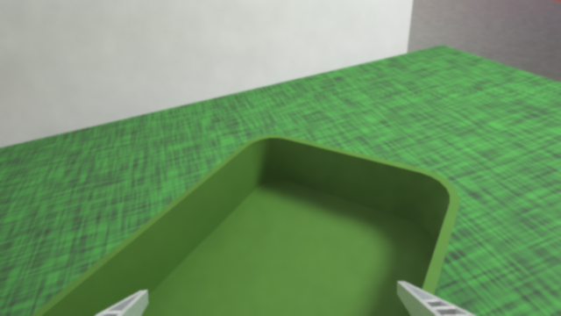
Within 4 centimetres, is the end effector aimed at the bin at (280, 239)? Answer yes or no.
yes
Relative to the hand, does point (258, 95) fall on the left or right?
left
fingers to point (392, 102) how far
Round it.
38 centimetres
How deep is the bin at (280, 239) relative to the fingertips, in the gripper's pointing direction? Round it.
13 centimetres
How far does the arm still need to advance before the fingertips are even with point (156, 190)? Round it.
21 centimetres
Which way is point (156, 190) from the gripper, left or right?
left
